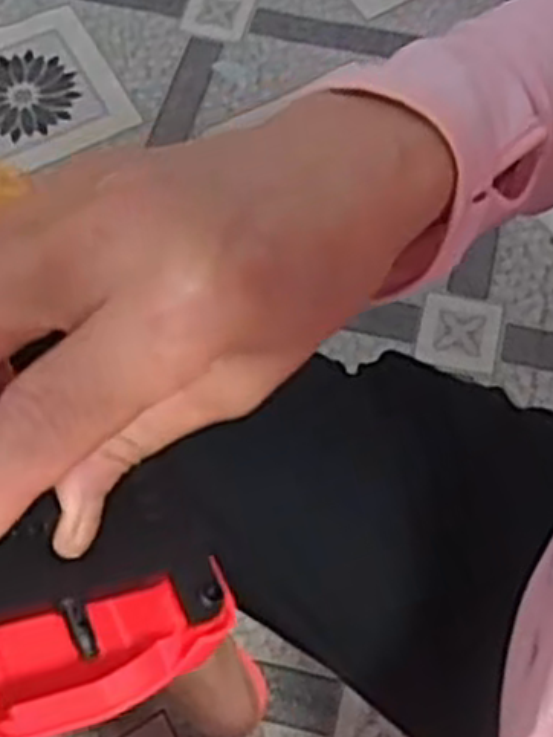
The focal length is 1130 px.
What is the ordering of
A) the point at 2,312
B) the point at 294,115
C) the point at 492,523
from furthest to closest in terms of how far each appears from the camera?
the point at 492,523, the point at 294,115, the point at 2,312

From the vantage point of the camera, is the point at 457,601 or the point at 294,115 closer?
the point at 294,115

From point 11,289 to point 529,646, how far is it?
31.4cm

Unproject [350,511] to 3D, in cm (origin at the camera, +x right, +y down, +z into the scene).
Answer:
(3.9, 7.6, 59.8)

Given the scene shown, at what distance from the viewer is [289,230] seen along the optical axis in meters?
0.242

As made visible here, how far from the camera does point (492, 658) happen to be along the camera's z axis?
0.610 m

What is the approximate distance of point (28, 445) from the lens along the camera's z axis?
0.225m

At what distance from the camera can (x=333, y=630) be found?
0.596 meters

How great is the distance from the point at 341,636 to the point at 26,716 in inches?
13.41

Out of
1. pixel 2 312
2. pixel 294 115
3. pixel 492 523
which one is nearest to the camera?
pixel 2 312

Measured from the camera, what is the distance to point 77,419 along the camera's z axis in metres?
0.225

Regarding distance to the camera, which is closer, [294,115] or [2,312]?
[2,312]

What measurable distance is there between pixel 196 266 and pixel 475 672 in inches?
17.54

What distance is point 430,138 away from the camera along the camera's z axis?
288 millimetres

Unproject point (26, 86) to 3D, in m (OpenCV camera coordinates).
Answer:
(-0.301, -0.340, 1.361)

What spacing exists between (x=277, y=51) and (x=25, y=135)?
33.1 cm

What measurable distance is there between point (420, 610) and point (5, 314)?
1.393 ft

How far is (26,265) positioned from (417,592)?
0.421m

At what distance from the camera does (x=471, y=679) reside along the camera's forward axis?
609 mm

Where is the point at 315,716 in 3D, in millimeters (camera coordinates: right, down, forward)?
(33, 295, 958)

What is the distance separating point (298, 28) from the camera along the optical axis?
1433 mm

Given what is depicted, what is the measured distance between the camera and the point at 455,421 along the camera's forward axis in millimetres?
604
